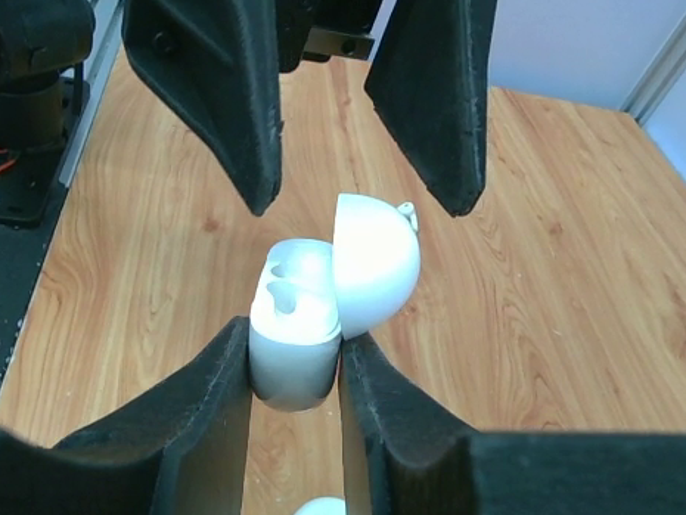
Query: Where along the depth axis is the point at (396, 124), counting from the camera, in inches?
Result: That's 7.5 inches.
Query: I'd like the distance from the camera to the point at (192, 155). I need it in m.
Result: 0.525 metres from the camera.
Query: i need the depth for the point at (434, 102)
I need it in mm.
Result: Roughly 173 millimetres.
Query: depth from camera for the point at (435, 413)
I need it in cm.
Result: Close to 8.7 centimetres.
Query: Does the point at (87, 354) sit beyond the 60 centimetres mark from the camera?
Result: Nope.
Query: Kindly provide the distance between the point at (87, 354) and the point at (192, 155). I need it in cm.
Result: They're about 22.8 centimetres apart.
